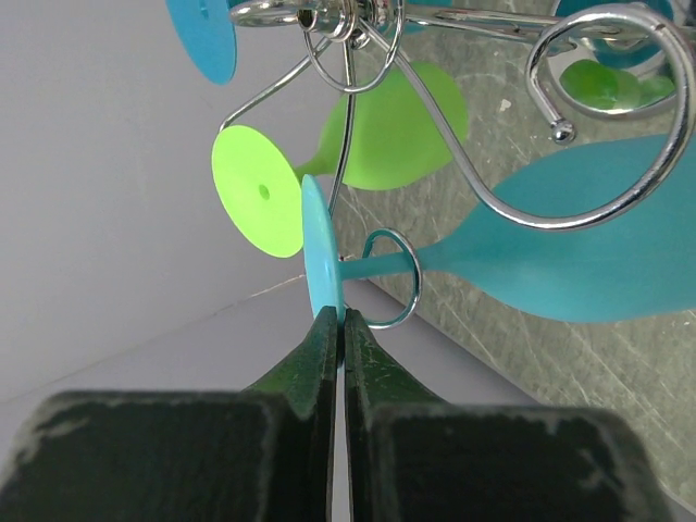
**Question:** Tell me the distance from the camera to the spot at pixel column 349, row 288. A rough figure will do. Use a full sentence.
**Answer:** The z-distance from the camera to the spot at pixel column 349, row 288 is 755 mm.

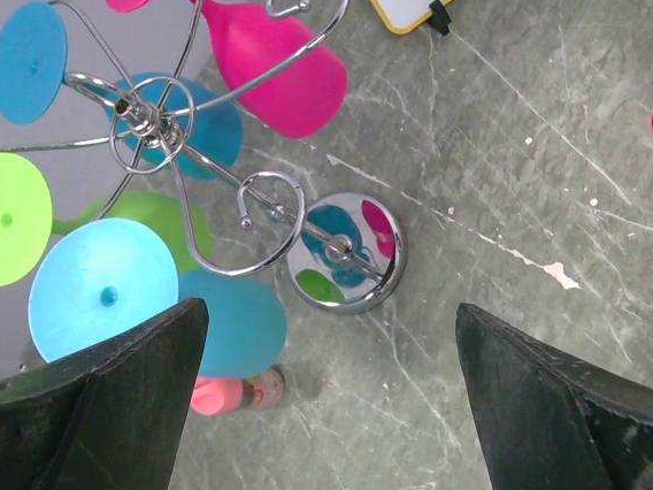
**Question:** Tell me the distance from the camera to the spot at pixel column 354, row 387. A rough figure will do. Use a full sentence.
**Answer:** The z-distance from the camera to the spot at pixel column 354, row 387 is 492 mm.

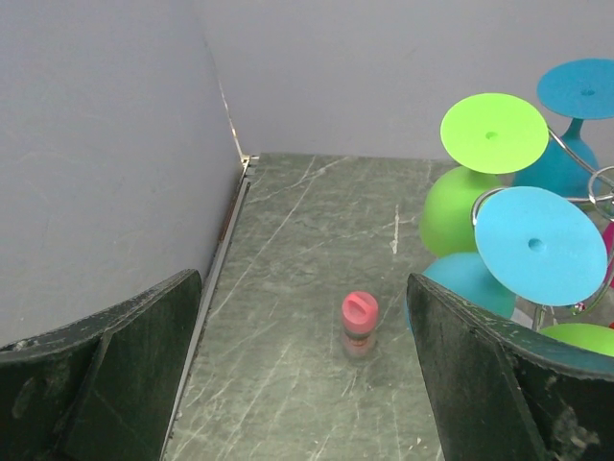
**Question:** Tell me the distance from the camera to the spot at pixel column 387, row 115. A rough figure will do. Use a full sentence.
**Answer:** The z-distance from the camera to the spot at pixel column 387, row 115 is 666 mm.

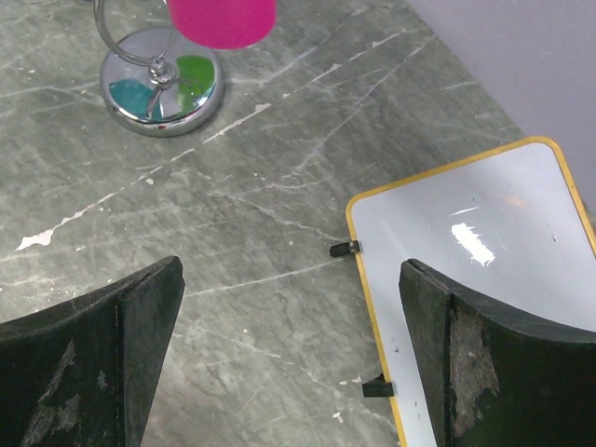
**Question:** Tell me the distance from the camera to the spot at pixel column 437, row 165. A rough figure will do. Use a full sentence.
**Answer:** The z-distance from the camera to the spot at pixel column 437, row 165 is 472 mm.

